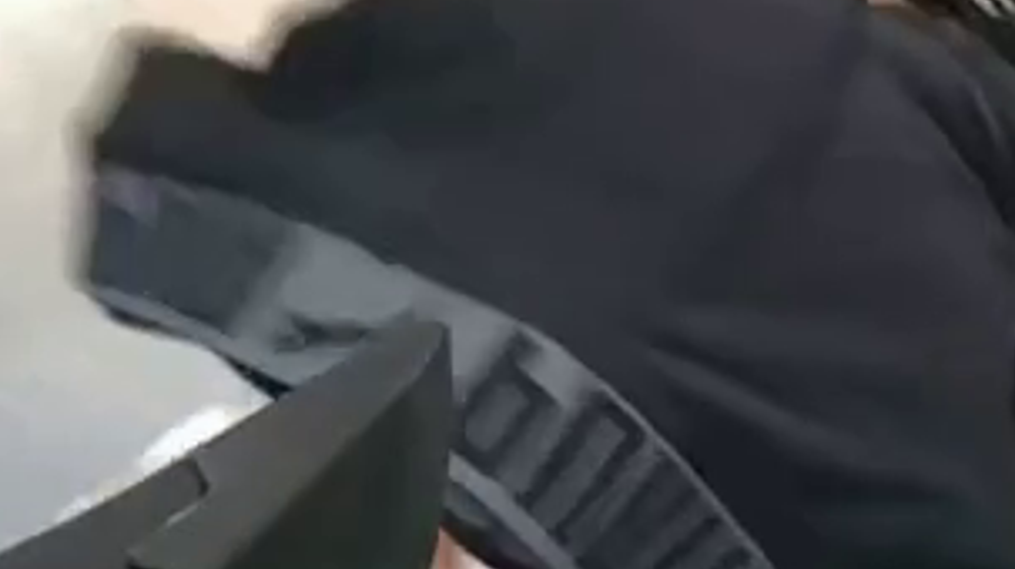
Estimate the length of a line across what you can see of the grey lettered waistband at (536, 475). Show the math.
Physical span ≈ 3.8 cm
Edges: (476, 550), (608, 386)
Span in pixels = √((608 - 476)² + (550 - 386)²) = 211 px
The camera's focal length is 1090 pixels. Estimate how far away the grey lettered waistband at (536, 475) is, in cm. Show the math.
Depth = focal length × physical span / span in pixels = 1090 × 3.8 / 211 = 19.6 cm
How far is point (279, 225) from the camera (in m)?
0.20
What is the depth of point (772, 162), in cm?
23.0
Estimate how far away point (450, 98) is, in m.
0.22
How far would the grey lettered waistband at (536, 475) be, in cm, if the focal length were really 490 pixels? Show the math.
Depth = focal length × physical span / span in pixels = 490 × 3.8 / 211 = 8.8 cm
